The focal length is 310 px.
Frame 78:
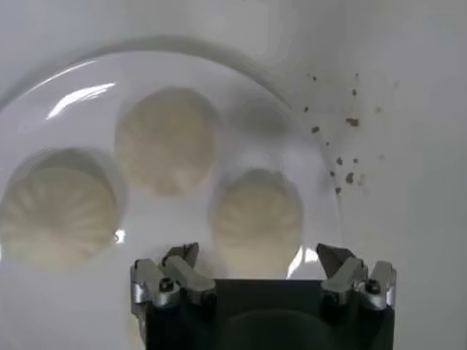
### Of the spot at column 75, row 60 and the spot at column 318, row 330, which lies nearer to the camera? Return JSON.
{"result": "spot at column 318, row 330"}

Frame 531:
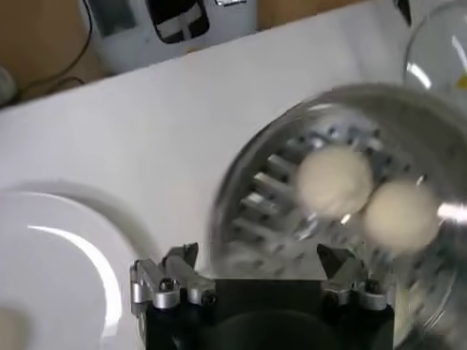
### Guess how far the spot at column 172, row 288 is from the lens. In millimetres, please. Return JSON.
{"result_mm": 148}

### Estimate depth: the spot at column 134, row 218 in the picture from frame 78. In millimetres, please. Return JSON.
{"result_mm": 269}

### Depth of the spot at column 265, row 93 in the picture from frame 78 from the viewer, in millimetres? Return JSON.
{"result_mm": 266}

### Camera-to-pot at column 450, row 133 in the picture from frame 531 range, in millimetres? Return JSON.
{"result_mm": 295}

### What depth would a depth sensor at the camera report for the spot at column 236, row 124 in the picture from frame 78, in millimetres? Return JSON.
{"result_mm": 273}

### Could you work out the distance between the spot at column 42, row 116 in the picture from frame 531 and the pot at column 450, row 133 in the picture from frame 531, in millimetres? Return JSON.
{"result_mm": 496}

